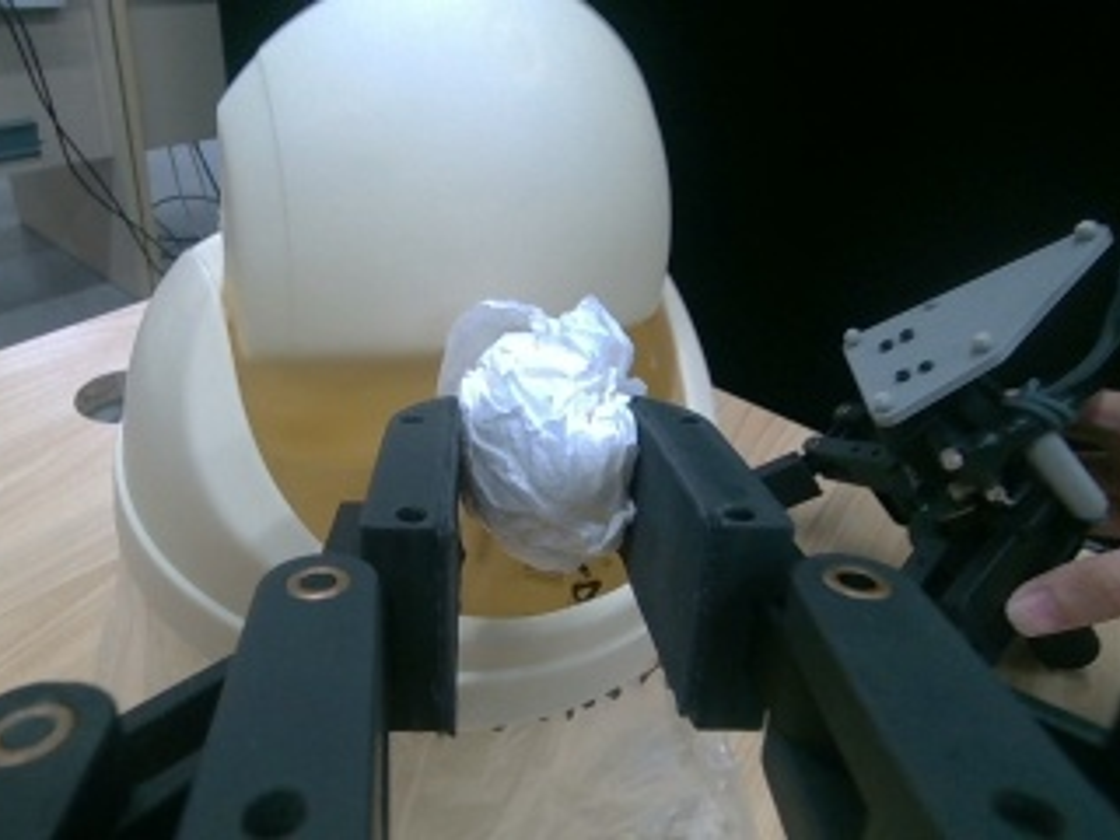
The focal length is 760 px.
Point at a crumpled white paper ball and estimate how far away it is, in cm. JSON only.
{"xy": [547, 428], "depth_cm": 9.5}
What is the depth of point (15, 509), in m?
0.327
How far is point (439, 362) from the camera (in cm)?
11.9
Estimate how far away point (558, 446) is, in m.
0.094
